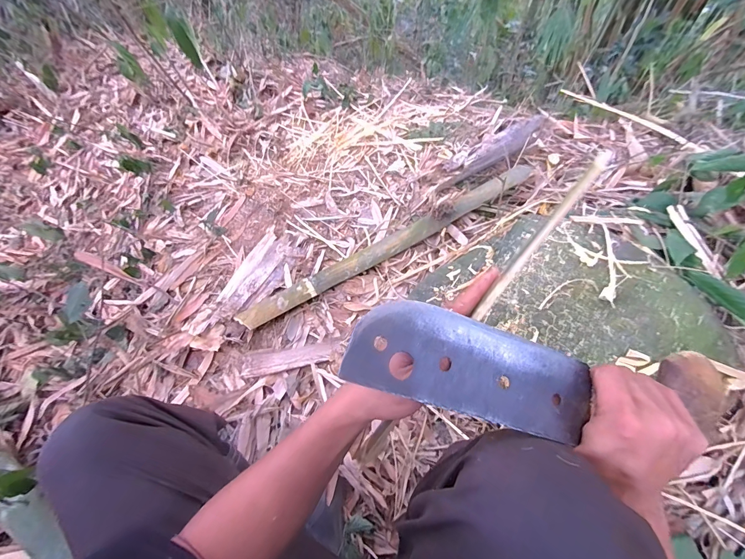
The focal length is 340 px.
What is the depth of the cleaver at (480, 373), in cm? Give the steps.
Edges: (352, 331), (591, 400)
Actual size ≈ 20.2 cm
Apparent size = sqrt((591 - 352)^2 + (400 - 331)^2) = 249 px
Depth = focal length * actual size / apparent size = 340 * 20.2 / 249 = 27.6 cm
